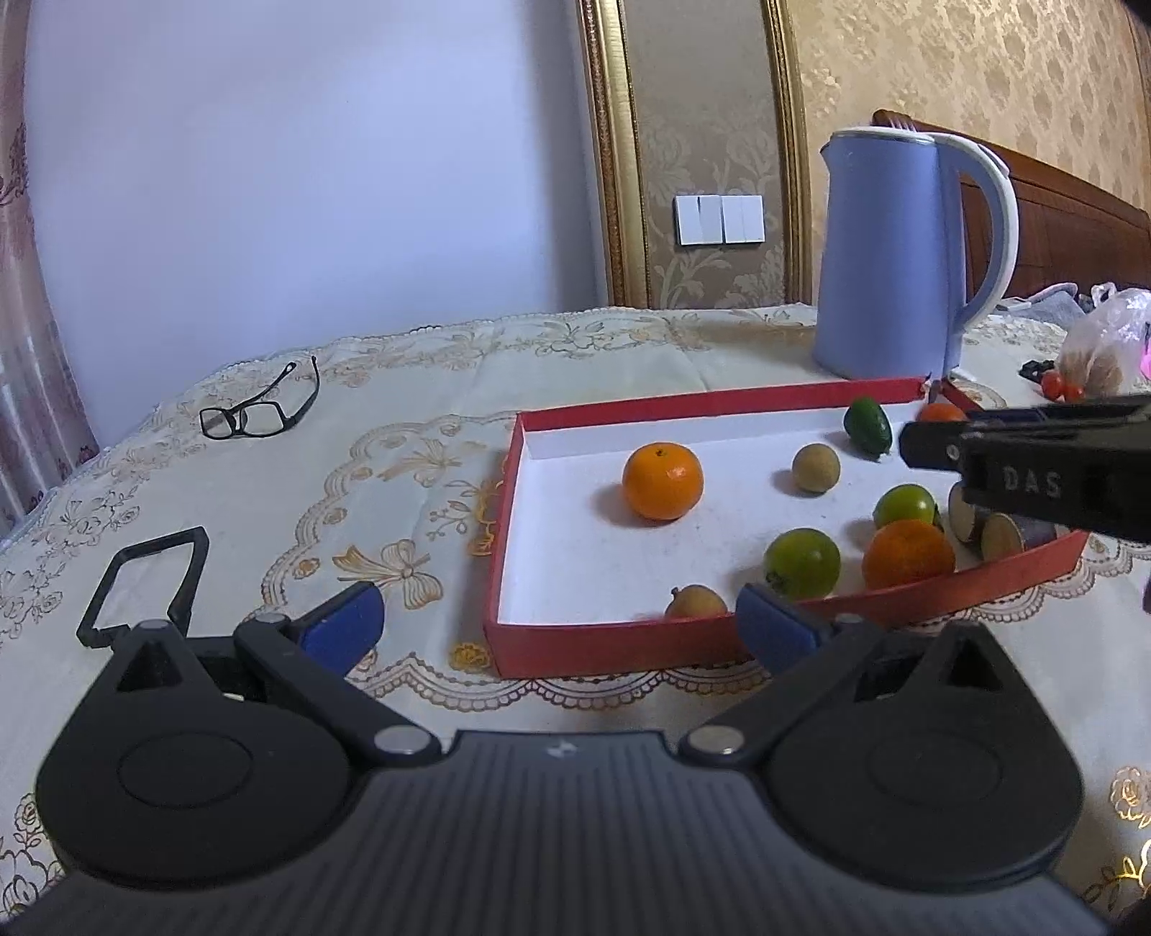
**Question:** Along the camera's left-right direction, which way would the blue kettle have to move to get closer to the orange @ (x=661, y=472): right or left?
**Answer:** left

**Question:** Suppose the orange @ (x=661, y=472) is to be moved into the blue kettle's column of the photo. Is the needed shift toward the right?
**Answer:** yes

